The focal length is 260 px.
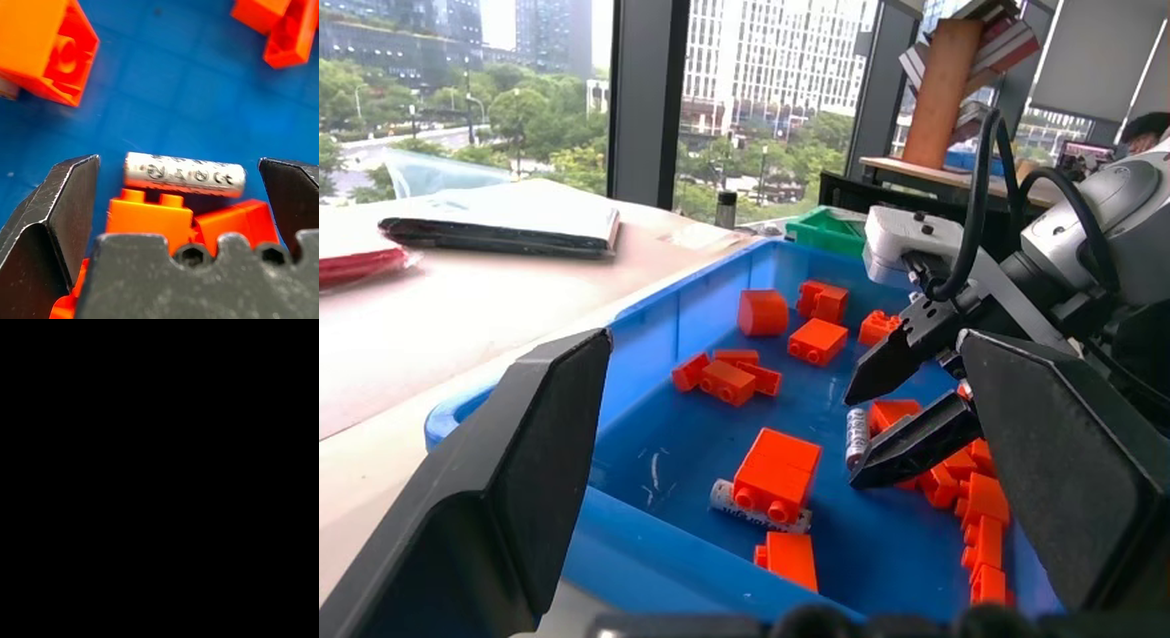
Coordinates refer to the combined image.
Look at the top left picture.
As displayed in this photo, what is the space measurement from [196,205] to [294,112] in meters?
0.065

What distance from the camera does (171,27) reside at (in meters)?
0.124

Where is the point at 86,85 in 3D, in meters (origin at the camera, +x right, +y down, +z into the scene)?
(-0.033, -0.033, 0.118)

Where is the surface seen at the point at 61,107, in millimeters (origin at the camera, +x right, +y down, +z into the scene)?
(-43, -23, 116)

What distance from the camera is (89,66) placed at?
4.62 inches

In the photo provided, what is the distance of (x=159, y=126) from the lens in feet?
0.390

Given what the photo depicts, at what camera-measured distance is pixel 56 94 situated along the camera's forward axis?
102mm

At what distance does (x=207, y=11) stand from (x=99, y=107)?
0.069 meters

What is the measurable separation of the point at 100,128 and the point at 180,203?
48mm

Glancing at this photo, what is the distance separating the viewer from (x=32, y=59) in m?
0.084

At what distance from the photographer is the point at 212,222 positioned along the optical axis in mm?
100

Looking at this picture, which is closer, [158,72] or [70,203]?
[70,203]

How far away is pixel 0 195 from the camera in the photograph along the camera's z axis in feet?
0.360

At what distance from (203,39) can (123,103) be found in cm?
4.9

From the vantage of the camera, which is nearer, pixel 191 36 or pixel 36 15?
pixel 36 15

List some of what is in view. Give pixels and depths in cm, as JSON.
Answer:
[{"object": "batteries", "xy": [184, 175], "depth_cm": 10.6}]

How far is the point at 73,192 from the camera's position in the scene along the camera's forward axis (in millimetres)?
73

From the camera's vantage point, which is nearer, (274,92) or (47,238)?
(47,238)
